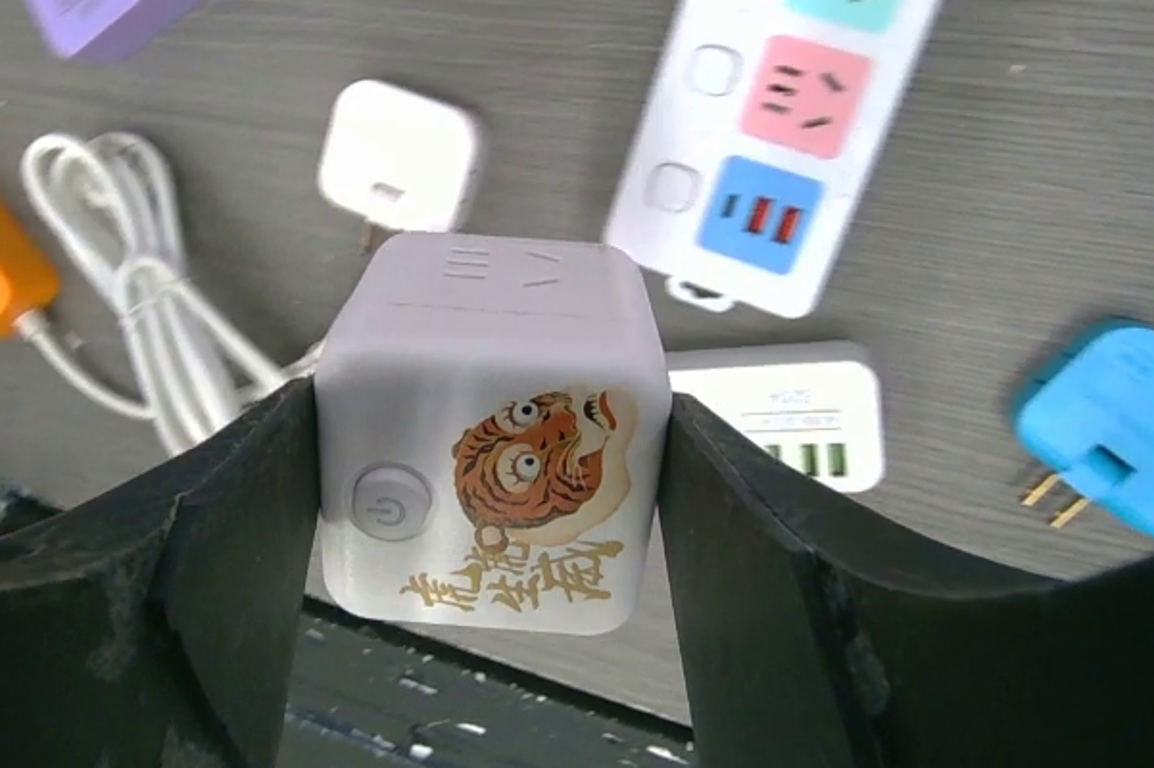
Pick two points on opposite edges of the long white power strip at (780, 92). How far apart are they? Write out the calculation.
Real size ≈ 7.8 cm
Opposite edges: (667, 46), (883, 135)
Size in pixels = √((883 − 667)² + (135 − 46)²) = 234 px
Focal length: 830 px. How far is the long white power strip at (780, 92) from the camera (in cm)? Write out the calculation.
Distance = focal length × real size ÷ size in pixels = 830 × 7.8 ÷ 234 = 27.7 cm
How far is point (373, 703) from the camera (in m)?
0.42
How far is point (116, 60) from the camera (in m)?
0.39
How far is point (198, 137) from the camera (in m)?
0.39
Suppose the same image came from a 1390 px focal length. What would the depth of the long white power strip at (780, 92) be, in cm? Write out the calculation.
Distance = focal length × real size ÷ size in pixels = 1390 × 7.8 ÷ 234 = 46.3 cm
